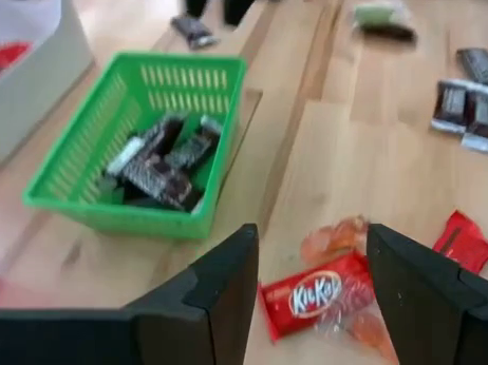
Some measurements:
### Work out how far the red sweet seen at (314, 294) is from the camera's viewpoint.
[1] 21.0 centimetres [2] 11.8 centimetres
1

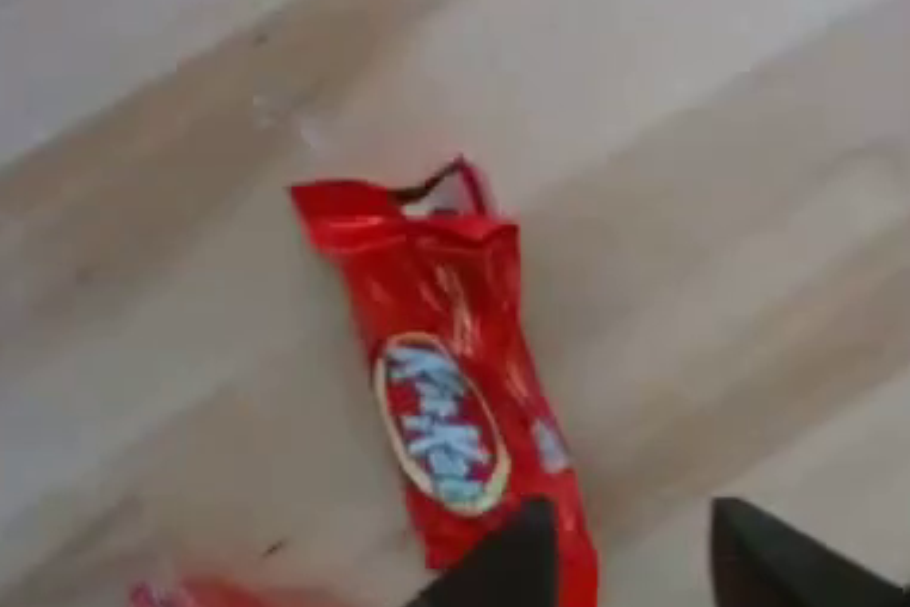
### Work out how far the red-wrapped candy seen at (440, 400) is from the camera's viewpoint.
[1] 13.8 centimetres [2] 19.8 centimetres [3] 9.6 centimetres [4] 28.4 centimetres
1

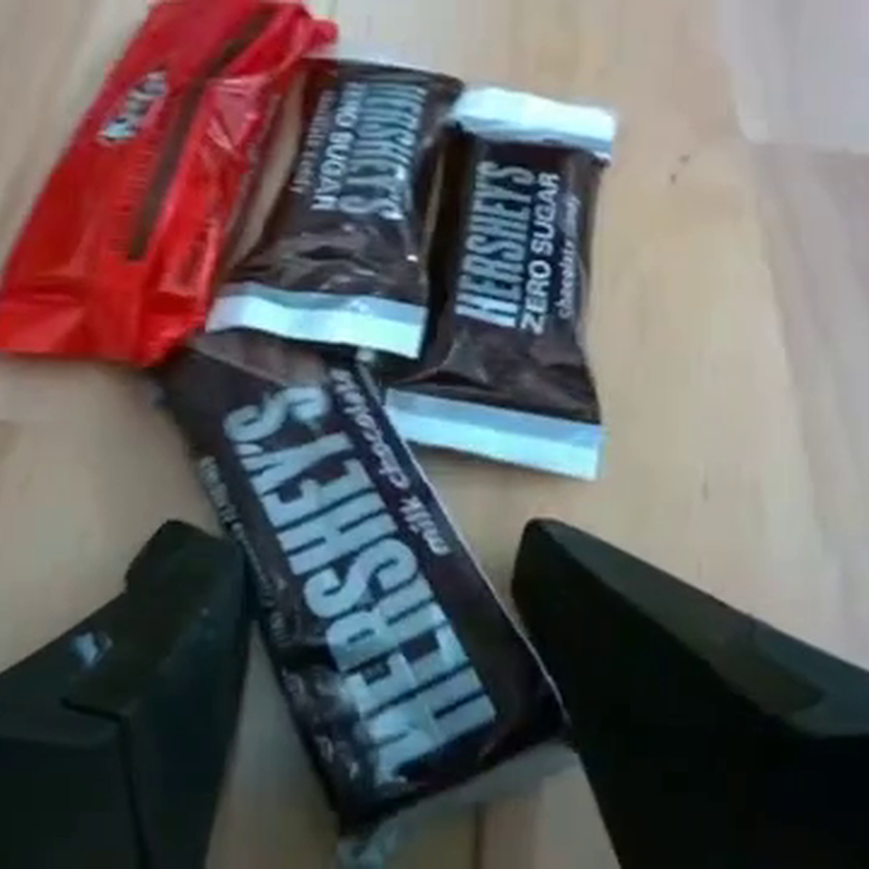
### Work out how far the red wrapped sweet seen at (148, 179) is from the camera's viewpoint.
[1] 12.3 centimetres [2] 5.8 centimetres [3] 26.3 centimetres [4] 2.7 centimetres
1

